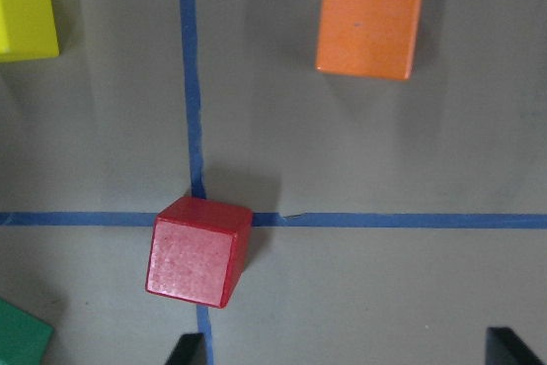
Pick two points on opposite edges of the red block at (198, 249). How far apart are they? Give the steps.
True size ≈ 6.4 cm
Opposite edges: (188, 299), (208, 200)
Size in pixels = √((208 − 188)² + (299 − 200)²) = 101 px
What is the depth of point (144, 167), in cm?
30.6
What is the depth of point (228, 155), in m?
0.300
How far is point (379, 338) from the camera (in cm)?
31.7
